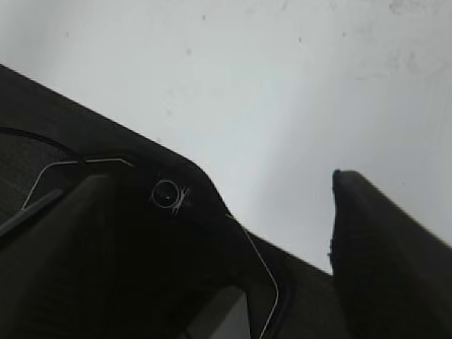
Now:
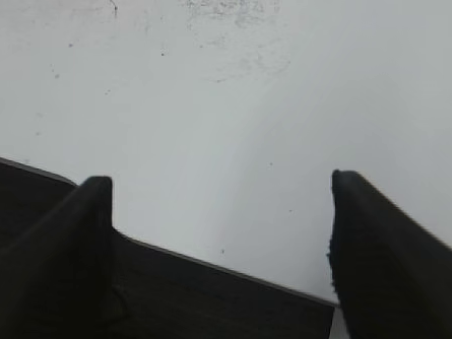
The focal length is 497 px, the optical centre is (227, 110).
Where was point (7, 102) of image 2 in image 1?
[141, 75]
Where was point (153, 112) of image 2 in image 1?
[284, 107]
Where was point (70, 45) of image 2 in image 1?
[203, 17]
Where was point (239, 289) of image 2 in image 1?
hidden
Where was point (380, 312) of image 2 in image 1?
on the gripper
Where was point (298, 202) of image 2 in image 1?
hidden
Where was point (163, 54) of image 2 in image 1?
[300, 39]
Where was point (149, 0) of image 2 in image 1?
out of view
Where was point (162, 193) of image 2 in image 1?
[284, 197]
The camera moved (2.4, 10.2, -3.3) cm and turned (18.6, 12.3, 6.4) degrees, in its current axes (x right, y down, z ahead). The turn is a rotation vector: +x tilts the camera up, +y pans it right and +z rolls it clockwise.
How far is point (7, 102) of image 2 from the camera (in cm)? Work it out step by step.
Same point in image 1: (141, 75)
Lens distortion: small
Without the rotation = (141, 75) rotated by (-18.6, -12.3, -6.4) degrees = (25, 260)
Disparity in y = 260 - 102 = 158 px
Pixels from centre = 260 - 110 = 150 px
Depth = (focal length · move down - pixels from centre · move ahead) / disparity = (497 · 10.2 - 150 · (-3.3)) / 158 = (5069.4 - (-495)) / 158 = 5564.4 / 158 = 35.2 cm
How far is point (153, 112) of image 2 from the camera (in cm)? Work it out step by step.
Same point in image 1: (284, 107)
Lens distortion: small
Without the rotation = (284, 107) rotated by (-18.6, -12.3, -6.4) degrees = (185, 273)
Disparity in y = 273 - 112 = 161 px
Pixels from centre = 273 - 110 = 163 px
Depth = (focal length · move down - pixels from centre · move ahead) / disparity = (497 · 10.2 - 163 · (-3.3)) / 161 = (5069.4 - (-537.9)) / 161 = 5607.3 / 161 = 34.8 cm
